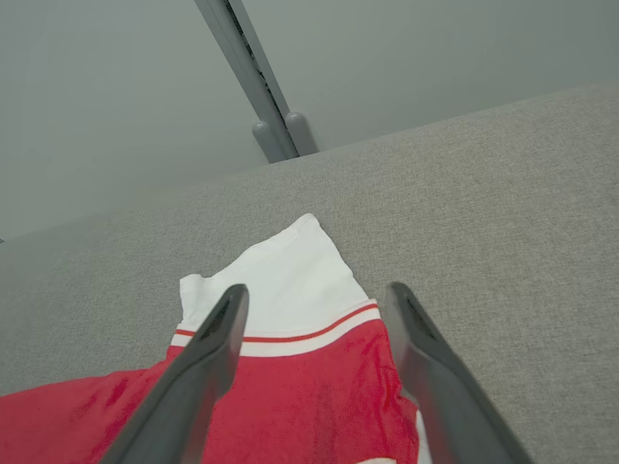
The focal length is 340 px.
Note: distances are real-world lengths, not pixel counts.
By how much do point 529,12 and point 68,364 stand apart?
2.371ft

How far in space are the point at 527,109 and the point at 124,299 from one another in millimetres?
407

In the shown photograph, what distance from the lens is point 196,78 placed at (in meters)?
0.621

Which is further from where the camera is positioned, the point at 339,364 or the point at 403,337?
the point at 339,364

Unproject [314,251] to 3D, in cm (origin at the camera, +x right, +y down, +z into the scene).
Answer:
(0.4, 1.6, 26.3)

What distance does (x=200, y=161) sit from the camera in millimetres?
763

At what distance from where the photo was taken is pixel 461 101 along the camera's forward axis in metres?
0.620

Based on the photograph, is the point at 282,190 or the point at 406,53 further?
the point at 406,53

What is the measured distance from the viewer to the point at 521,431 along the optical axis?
0.523 ft

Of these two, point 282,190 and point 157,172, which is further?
point 157,172

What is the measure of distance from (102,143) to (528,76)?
2.691 ft

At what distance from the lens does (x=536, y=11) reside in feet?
1.661

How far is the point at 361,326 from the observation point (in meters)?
0.202

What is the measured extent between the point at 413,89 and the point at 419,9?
0.401 feet

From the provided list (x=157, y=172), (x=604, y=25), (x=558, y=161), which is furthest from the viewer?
(x=157, y=172)

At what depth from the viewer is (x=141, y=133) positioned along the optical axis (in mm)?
715

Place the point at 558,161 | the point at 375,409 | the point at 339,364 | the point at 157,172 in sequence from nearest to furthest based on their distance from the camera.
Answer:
the point at 375,409, the point at 339,364, the point at 558,161, the point at 157,172

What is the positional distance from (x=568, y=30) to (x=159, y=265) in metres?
0.660

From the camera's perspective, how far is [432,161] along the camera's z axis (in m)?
0.302

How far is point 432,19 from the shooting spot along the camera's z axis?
52.7cm

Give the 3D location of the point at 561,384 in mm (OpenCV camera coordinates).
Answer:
(131, 79, 166)

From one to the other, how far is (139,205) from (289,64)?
0.344 metres

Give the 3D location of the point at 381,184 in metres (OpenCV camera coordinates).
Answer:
(0.062, -0.041, 0.301)
